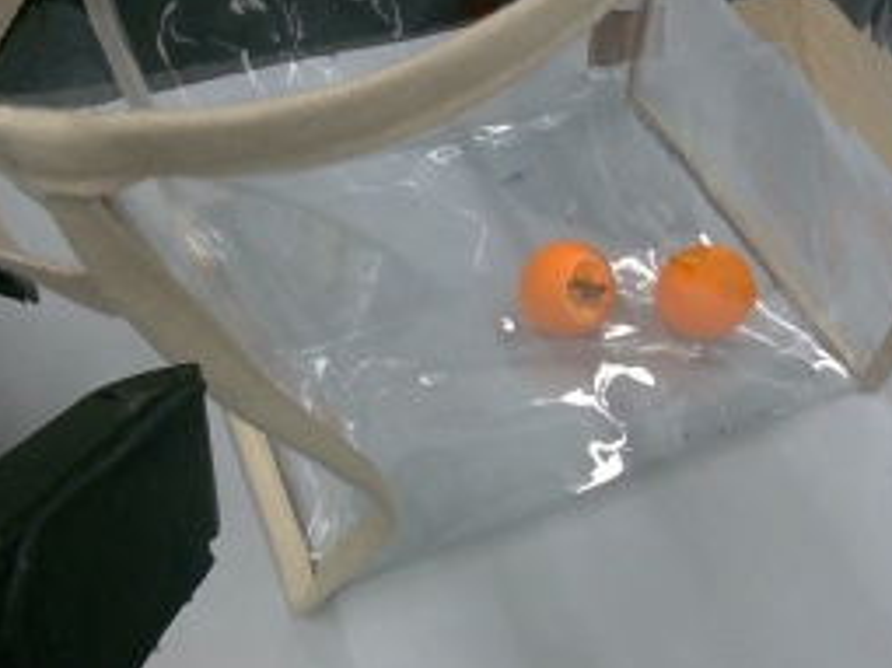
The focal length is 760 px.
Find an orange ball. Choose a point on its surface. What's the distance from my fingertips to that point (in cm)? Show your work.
Where the fingertips would meet: pixel (565, 407), depth ≈ 11.2 cm
Orange ball: pixel (704, 285), depth ≈ 30.2 cm
Ahead = object depth - fingertip depth = 30.2 - 11.2 = 19.0 cm
Right of the fingertips ≈ 7.1 cm
Down from the fingertips ≈ -3.5 cm
Distance = √(ahead² + right² + down²) = √(19.0² + 7.1² + (-3.5)²) = 20.6 cm
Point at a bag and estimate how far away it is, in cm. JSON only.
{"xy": [767, 96], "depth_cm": 42.3}
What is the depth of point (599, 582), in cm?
26.6
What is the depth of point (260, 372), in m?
0.142
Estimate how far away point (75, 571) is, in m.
0.063
